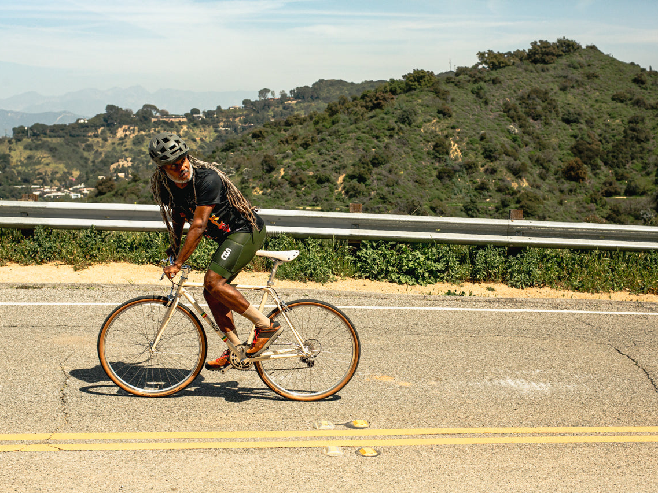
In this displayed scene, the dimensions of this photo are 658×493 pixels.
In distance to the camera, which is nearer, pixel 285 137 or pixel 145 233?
pixel 145 233

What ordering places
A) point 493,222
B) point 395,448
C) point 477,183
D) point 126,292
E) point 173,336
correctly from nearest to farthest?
point 395,448
point 173,336
point 126,292
point 493,222
point 477,183

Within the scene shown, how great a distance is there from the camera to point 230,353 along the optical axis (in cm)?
459

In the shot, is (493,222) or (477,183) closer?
(493,222)

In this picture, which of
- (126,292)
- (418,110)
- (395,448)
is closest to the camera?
(395,448)

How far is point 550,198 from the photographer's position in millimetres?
63587

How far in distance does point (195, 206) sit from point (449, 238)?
5433mm

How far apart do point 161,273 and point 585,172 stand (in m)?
69.0

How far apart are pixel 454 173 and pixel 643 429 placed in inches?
2388

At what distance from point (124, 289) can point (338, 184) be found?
5360 cm

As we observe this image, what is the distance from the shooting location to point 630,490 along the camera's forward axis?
346 cm

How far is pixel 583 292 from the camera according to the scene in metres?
8.86

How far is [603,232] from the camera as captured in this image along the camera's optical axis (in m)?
9.21

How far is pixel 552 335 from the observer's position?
21.4 feet

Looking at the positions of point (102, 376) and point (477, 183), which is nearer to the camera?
point (102, 376)

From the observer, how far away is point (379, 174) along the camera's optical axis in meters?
60.9

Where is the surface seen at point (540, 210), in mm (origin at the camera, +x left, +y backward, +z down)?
(-20487, -57774, -3475)

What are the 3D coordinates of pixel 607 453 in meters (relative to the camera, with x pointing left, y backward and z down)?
(-1.83, -3.91, 1.36)

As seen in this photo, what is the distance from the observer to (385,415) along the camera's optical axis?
14.4 feet

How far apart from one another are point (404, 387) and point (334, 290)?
3.34m

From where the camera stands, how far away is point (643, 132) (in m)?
76.2

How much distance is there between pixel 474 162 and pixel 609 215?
48.2 feet

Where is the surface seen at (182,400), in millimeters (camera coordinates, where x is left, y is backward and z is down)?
(1118, -4602, 1171)
